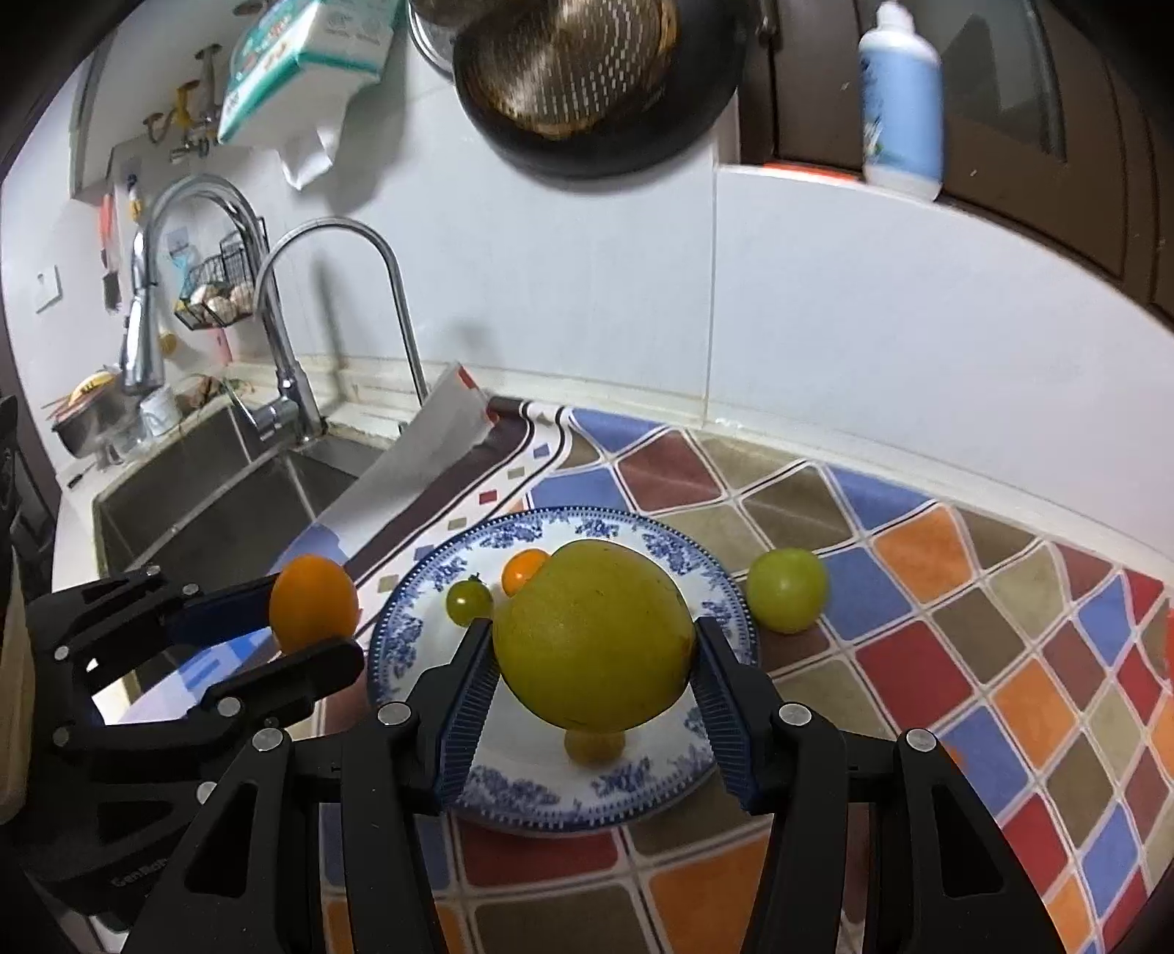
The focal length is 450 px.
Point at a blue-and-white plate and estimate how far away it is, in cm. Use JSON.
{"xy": [523, 783], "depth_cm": 17.8}
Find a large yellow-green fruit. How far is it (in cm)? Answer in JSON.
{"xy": [593, 643], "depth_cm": 9.6}
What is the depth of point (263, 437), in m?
0.451
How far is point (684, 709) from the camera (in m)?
0.206
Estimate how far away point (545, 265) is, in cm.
33.9
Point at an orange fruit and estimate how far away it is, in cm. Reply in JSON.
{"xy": [315, 597], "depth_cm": 12.2}
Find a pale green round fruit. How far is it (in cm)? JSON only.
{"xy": [789, 581], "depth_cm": 22.5}
